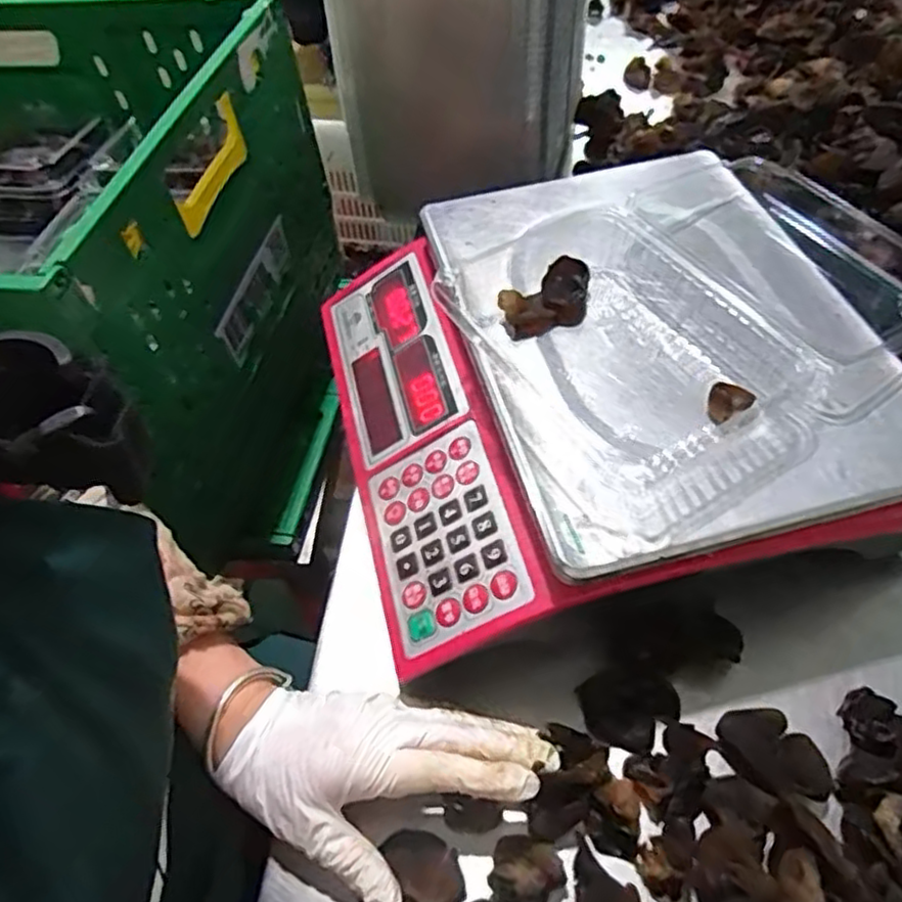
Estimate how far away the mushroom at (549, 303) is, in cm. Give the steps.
Opposite edges: (498, 306), (590, 276)
Real size ≈ 5.7 cm
Size in the image = √((590 − 498)² + (306 − 276)²) = 97 px
Focal length ≈ 690 px
Distance from the camera = focal length × real size ÷ size in the image = 690 × 5.7 ÷ 97 = 40.5 cm
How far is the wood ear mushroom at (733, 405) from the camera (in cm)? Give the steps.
Opposite edges: (707, 399), (756, 399)
Real size ≈ 2.5 cm
Size in the image = 756 − 707 = 49 px
Distance from the camera = focal length × real size ÷ size in the image = 690 × 2.5 ÷ 49 = 35.2 cm
